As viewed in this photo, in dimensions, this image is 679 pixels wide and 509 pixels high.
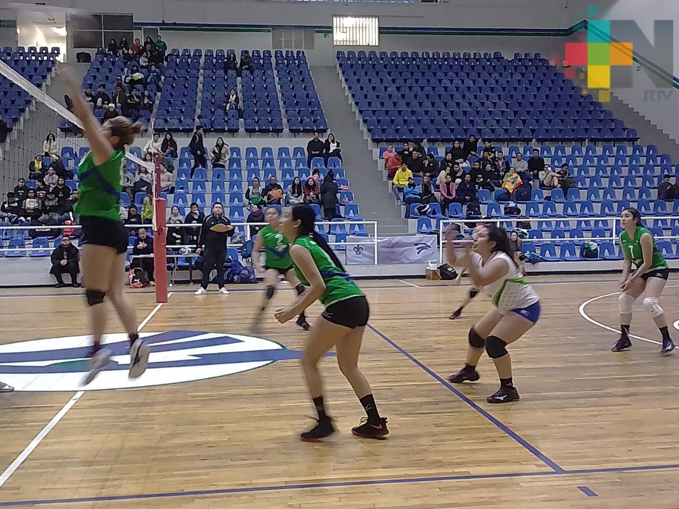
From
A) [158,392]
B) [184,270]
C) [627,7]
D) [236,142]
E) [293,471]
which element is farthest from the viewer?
[627,7]

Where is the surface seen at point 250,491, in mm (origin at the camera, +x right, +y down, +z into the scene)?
(-501, 1330, 3770)

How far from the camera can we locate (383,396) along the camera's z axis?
579cm

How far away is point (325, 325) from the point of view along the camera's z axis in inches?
175

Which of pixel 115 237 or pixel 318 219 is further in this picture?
pixel 318 219

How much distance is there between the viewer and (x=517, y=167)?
1938 cm

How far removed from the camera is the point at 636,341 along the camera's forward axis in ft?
27.0

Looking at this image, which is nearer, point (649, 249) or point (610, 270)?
point (649, 249)

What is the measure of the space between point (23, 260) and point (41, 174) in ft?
7.50

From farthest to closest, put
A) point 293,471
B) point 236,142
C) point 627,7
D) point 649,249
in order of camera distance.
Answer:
1. point 627,7
2. point 236,142
3. point 649,249
4. point 293,471

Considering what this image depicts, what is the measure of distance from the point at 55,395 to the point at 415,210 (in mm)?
12525

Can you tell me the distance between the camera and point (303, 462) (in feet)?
13.9

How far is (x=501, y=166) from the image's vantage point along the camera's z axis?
1912 centimetres

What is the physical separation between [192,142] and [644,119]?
1599 cm

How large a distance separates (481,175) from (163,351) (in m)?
12.7

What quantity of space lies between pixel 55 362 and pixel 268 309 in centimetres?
460

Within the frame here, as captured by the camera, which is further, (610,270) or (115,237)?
(610,270)

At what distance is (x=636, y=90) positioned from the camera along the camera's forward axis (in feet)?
79.5

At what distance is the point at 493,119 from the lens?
21875 millimetres

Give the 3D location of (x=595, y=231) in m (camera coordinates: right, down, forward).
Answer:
(6.52, -0.57, 17.14)

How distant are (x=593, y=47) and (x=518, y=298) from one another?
2368 centimetres

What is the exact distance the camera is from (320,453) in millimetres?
4391

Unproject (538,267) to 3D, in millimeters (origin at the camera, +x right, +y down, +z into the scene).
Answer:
(4879, 318, 16484)
